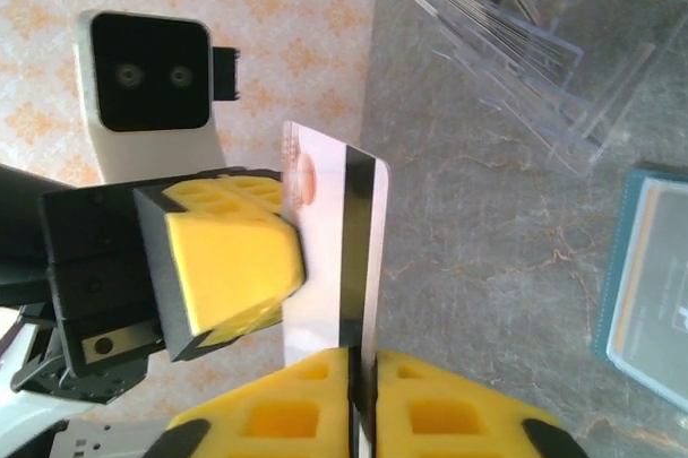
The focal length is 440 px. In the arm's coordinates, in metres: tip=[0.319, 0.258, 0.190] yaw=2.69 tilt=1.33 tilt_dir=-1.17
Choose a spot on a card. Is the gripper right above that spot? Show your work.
Card: pixel (338, 231)
Where the gripper would land: right of the picture
Offset right in the picture ≈ 0.005 m (measured parallel to the ground, though from here the point appears left of the landing spot)
Offset up in the picture ≈ 0.029 m
Picture right, in the arm's axes = (cos(yaw), sin(yaw)) = (cos(2.69), sin(2.69)) = (-0.900, 0.436)
Picture up, in the arm's axes = (-sin(yaw), cos(yaw)) = (-0.436, -0.900)
Move = offset right × picture right + offset up × picture up = 0.005 × (-0.900, 0.436) + 0.029 × (-0.436, -0.900) = (-0.017, -0.024) m
New position = tip + move = (0.319, 0.258) + (-0.017, -0.024) = (0.302, 0.234) m
Length of the move = √((-0.017)² + (-0.024)²) = 0.029 m
Lined up (within 0.02 m)? 0.029 ≥ 0.02, so no
